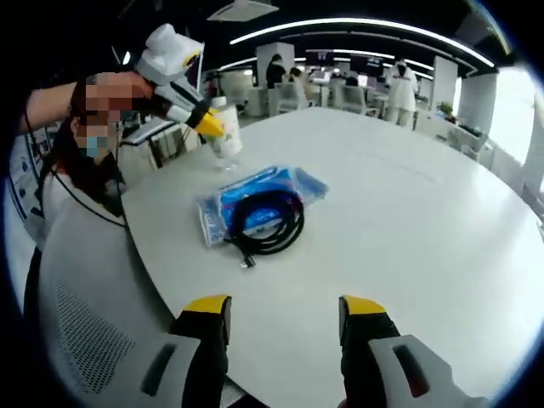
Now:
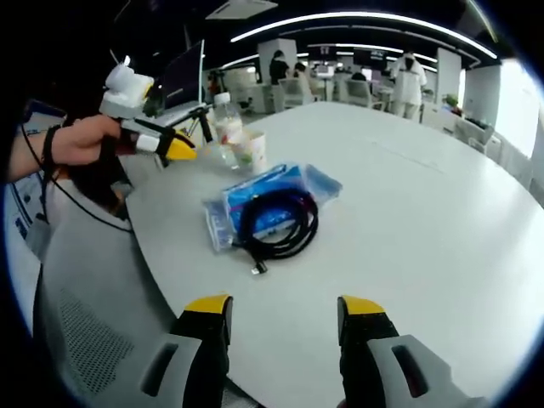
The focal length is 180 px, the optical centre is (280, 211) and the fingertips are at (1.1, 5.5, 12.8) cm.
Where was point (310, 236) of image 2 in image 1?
[296, 233]
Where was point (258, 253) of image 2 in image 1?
[247, 248]
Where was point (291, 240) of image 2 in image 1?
[278, 236]
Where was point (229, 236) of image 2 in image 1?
[220, 233]
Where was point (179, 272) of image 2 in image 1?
[173, 267]
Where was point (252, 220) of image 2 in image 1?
[242, 218]
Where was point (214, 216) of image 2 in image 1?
[207, 214]
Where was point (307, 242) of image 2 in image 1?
[293, 239]
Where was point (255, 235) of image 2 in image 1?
[245, 231]
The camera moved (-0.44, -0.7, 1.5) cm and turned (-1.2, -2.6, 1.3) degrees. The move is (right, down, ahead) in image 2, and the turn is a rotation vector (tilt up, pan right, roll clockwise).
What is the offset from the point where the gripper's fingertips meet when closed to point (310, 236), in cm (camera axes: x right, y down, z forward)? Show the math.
Match in image 1: (296, 233)
Lens distortion: small
With the camera's turn undone = (296, 233) rotated by (1.2, 2.6, -1.3) degrees = (305, 229)
Parallax in y = 229 - 236 = -7 px, too small to triangulate
Depth ~ 22.8 cm
Right of the camera = (x - centre x) * depth / focal length = (310 - 280) * 22.8 / 180 = 3.8 cm
Down from the camera = (y - centre y) * depth / focal length = (236 - 211) * 22.8 / 180 = 3.2 cm
From the fingertips = (right, down, depth) - fingertips = (3.8, 3.2, 22.8) - (1.1, 5.5, 12.8) = (2.7, -2.3, 10.0) cm
If I closed now, would that point be between the fingertips? no
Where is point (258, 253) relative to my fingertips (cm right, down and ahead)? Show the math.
Match in image 1: (247, 248)
Lens distortion: small
With the camera's turn undone = (247, 248) rotated by (1.2, 2.6, -1.3) degrees = (256, 244)
Parallax in y = 244 - 253 = -9 px, too small to triangulate
Depth ~ 21.5 cm
Right of the camera ~ -2.6 cm
Down from the camera ~ 5.2 cm
From the fingertips = (right, down, depth) - fingertips = (-2.6, 5.2, 21.5) - (1.1, 5.5, 12.8) = (-3.7, -0.3, 8.7) cm
If I closed now, would that point be between the fingertips? no
